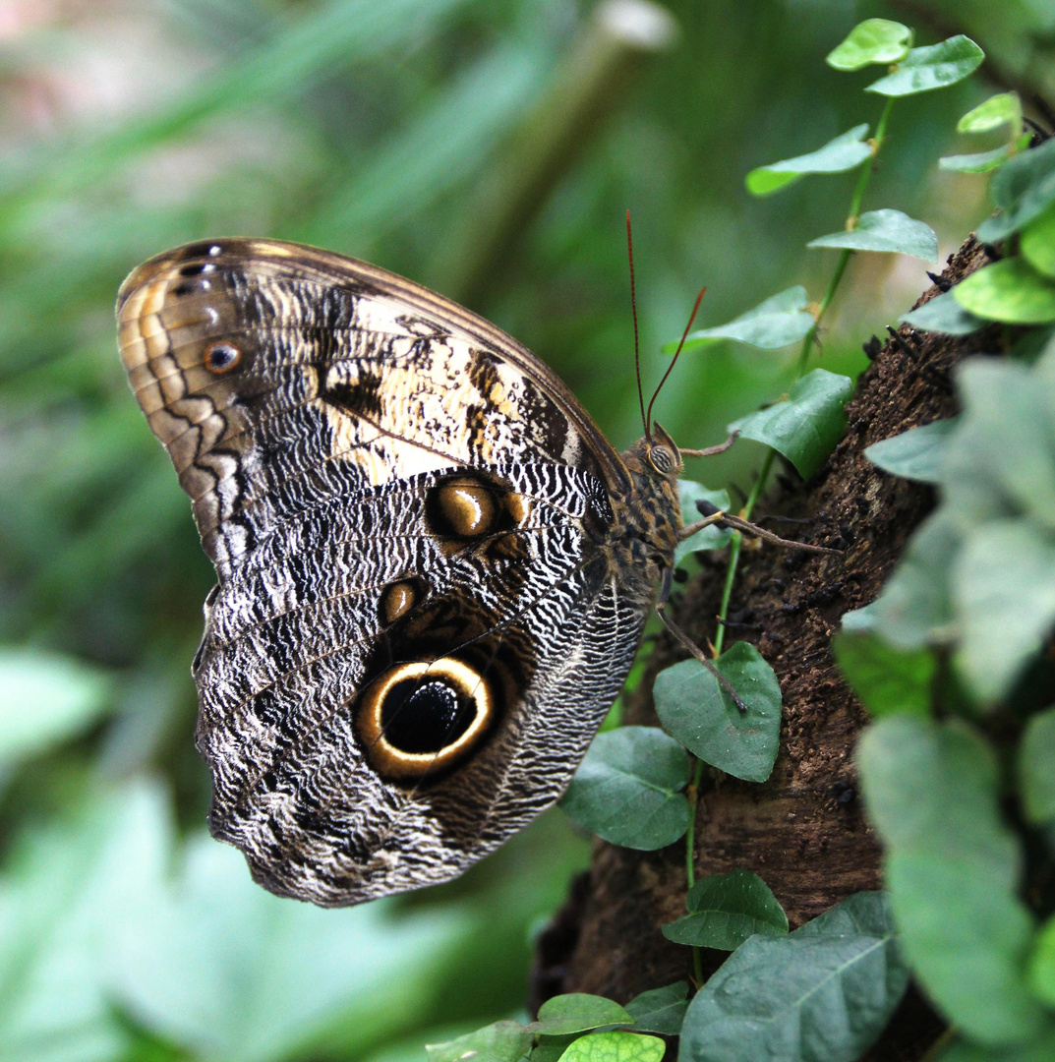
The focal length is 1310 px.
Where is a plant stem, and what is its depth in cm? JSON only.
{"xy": [761, 479], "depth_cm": 15.2}
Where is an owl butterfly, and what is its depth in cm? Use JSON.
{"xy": [387, 559], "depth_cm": 16.6}
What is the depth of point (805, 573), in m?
0.141
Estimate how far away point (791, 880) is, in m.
0.129
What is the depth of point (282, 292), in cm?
16.7
